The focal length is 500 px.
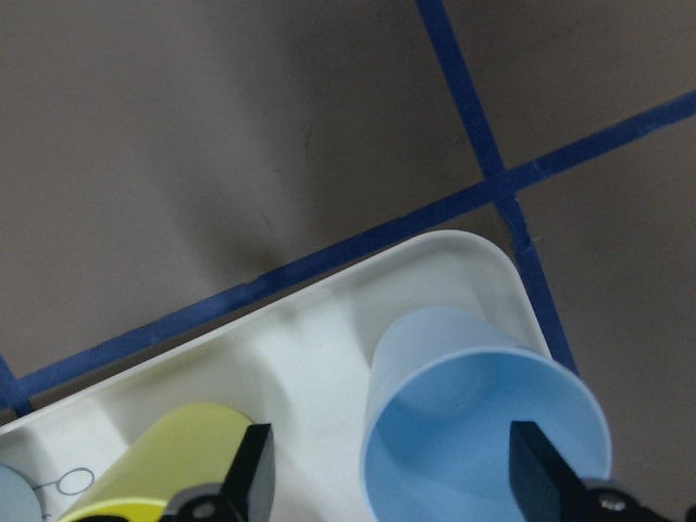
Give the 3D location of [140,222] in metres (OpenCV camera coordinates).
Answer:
(-0.090, -0.016, 0.215)

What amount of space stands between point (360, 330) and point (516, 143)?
0.349 ft

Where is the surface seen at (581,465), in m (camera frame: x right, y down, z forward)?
(0.074, 0.067, 0.164)

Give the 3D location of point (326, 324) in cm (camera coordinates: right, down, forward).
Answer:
(-1.2, 2.9, 22.5)

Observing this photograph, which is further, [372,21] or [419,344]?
[372,21]

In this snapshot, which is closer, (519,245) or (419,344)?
(419,344)

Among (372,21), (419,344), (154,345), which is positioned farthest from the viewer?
(154,345)

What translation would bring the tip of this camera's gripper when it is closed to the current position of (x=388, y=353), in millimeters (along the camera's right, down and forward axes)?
(2, -22, 36)

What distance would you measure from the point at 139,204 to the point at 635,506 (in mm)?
199

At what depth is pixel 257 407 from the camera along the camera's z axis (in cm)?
23.2

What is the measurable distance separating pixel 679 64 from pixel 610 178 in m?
0.06

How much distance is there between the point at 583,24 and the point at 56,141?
0.734ft

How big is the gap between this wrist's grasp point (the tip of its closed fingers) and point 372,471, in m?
0.01

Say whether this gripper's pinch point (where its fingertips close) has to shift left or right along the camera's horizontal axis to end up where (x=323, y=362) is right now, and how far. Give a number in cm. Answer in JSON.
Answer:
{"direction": "left", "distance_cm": 2.5}

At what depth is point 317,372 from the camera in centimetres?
23.0

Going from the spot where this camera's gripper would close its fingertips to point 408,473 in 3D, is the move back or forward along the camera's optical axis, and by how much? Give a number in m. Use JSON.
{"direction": "forward", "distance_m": 0.032}

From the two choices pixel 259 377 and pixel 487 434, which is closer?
pixel 487 434

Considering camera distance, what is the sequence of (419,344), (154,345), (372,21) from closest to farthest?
(419,344) → (372,21) → (154,345)

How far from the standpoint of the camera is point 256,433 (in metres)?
0.14

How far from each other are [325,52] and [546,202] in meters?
0.12

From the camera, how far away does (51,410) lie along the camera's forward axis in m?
0.22

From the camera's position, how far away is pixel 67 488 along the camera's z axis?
0.23m

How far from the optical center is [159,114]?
0.21 metres

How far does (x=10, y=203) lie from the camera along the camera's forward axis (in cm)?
21.0

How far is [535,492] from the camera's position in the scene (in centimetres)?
12.8

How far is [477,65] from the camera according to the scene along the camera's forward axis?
210 millimetres

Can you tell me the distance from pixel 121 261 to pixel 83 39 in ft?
0.30
